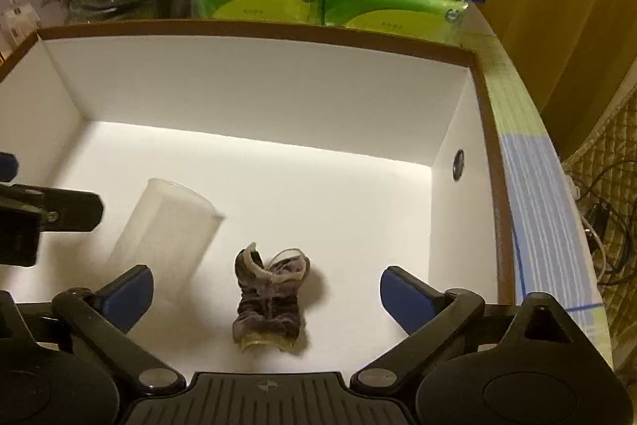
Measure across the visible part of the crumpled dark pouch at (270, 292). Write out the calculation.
True size ≈ 5.1 cm
Opposite edges: (268, 346), (272, 257)
Size in pixels = √((272 - 268)² + (346 - 257)²) = 89 px
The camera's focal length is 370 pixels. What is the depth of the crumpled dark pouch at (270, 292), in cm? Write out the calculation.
Distance from the camera = focal length × true size / size in pixels = 370 × 5.1 / 89 = 21.2 cm
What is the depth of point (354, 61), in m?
0.224
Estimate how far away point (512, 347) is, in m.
0.058
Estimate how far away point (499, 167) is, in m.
0.151
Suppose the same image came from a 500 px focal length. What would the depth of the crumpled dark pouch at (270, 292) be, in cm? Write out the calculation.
Distance from the camera = focal length × true size / size in pixels = 500 × 5.1 / 89 = 28.7 cm
